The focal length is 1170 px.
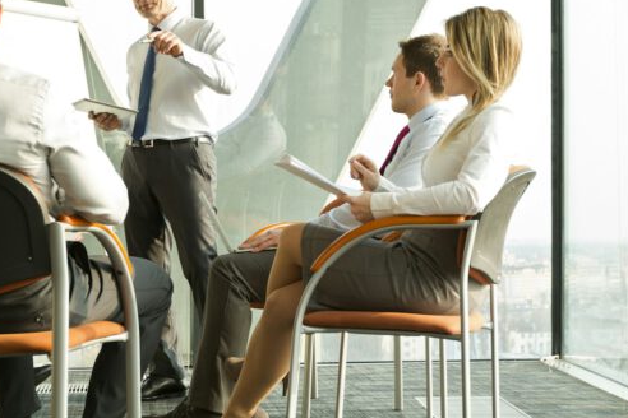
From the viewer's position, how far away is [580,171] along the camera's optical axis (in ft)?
17.4

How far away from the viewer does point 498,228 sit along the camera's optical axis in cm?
295

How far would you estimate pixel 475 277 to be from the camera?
294 centimetres

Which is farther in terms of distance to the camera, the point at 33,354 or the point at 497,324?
the point at 497,324

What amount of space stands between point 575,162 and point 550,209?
31 cm

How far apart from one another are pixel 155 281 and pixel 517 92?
3120 mm

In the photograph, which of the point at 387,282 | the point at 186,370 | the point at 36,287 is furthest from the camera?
the point at 186,370

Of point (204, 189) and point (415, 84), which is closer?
point (415, 84)

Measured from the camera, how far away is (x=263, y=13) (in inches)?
223

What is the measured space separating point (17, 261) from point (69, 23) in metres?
3.50

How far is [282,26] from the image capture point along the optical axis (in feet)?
18.6

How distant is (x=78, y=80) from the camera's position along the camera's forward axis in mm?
5573

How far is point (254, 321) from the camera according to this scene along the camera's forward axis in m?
5.93

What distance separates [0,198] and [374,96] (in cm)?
365

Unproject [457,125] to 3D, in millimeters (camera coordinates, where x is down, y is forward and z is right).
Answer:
(-213, 2983, 365)

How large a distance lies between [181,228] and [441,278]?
193 centimetres

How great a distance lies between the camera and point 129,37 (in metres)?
5.58

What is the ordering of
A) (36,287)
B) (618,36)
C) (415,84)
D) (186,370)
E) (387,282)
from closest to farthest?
(36,287), (387,282), (415,84), (618,36), (186,370)

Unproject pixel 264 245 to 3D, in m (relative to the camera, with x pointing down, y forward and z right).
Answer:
(0.11, 3.57, -0.15)

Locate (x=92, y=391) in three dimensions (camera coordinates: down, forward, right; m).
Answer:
(0.43, 2.78, -0.52)

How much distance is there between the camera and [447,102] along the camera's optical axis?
3.49m

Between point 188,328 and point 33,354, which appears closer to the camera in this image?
point 33,354

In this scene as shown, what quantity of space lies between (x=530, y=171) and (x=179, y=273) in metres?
3.07
